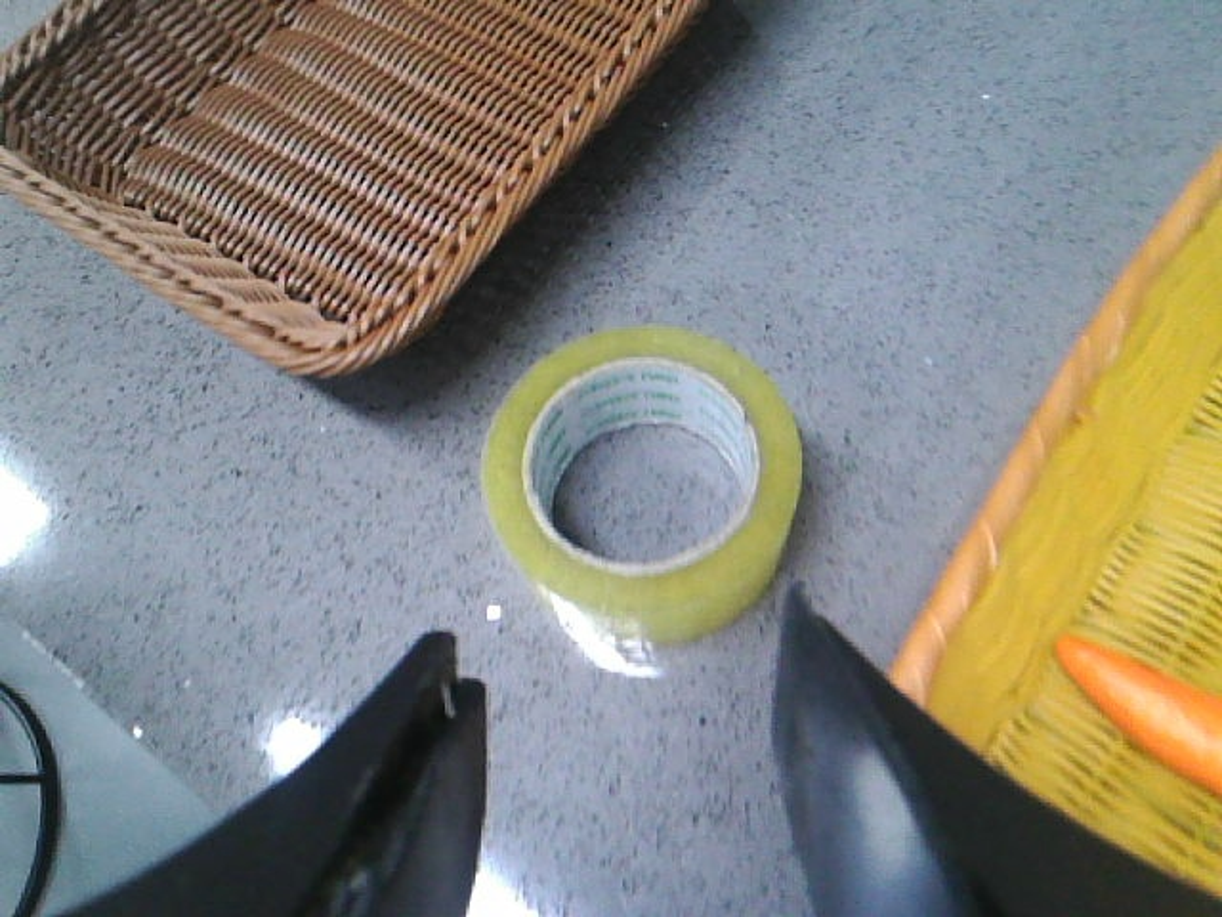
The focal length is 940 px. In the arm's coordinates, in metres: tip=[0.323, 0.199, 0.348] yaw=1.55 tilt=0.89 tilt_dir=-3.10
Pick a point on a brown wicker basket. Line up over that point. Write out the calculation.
Brown wicker basket: pixel (298, 167)
Spot straight below the gripper: (681, 880)
Offset right in the image ≈ -0.161 m
Offset up in the image ≈ 0.302 m
Image right, in the arm's axes = (cos(yaw), sin(yaw)) = (cos(1.55), sin(1.55)) = (0.021, 1.000)
Image up, in the arm's axes = (-sin(yaw), cos(yaw)) = (-1.000, 0.021)
Move = offset right * image right + offset up * image up = -0.161 * (0.021, 1.000) + 0.302 * (-1.000, 0.021) = (-0.305, -0.155) m
Goal = tip + move = (0.323, 0.199) + (-0.305, -0.155) = (0.018, 0.044) m
Distance to move = sqrt((-0.305)^2 + (-0.155)^2) = 0.342 m
Lined up to begin with (within 0.02 m)? 0.342 >= 0.02, so no
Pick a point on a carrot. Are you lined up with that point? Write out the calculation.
Carrot: pixel (1169, 717)
Spot straight below the gripper: (681, 880)
Offset right in the image ≈ 0.146 m
Offset up in the image ≈ 0.037 m
Image right, in the arm's axes = (cos(yaw), sin(yaw)) = (cos(1.55), sin(1.55)) = (0.021, 1.000)
Image up, in the arm's axes = (-sin(yaw), cos(yaw)) = (-1.000, 0.021)
Move = offset right * image right + offset up * image up = 0.146 * (0.021, 1.000) + 0.037 * (-1.000, 0.021) = (-0.034, 0.147) m
Goal = tip + move = (0.323, 0.199) + (-0.034, 0.147) = (0.289, 0.346) m
Distance to move = sqrt((-0.034)^2 + 0.147^2) = 0.151 m
Lined up (within 0.02 m)? 0.151 >= 0.02, so no
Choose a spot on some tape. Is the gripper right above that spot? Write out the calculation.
Tape: pixel (631, 377)
Spot straight below the gripper: (681, 880)
Offset right in the image ≈ -0.008 m
Offset up in the image ≈ 0.164 m
Image right, in the arm's axes = (cos(yaw), sin(yaw)) = (cos(1.55), sin(1.55)) = (0.021, 1.000)
Image up, in the arm's axes = (-sin(yaw), cos(yaw)) = (-1.000, 0.021)
Move = offset right * image right + offset up * image up = -0.008 * (0.021, 1.000) + 0.164 * (-1.000, 0.021) = (-0.164, -0.005) m
Goal = tip + move = (0.323, 0.199) + (-0.164, -0.005) = (0.159, 0.194) m
Distance to move = sqrt((-0.164)^2 + (-0.005)^2) = 0.164 m
Lined up (within 0.02 m)? 0.164 >= 0.02, so no
